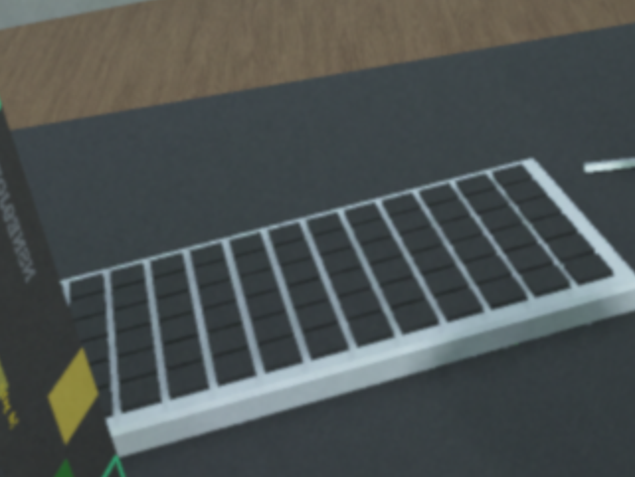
Relative to the camera, the keyboard at pixel (341, 303) sits at a depth of 19.9 in.
Relative to the camera, the spot at pixel (212, 252) sits at a depth of 22.3 in.
Judging by eye, the spot at pixel (86, 476) is 14.5 in from the camera.
The distance from the camera to the spot at pixel (139, 454) exceeds that to the spot at pixel (78, 379) by 4.3 in.
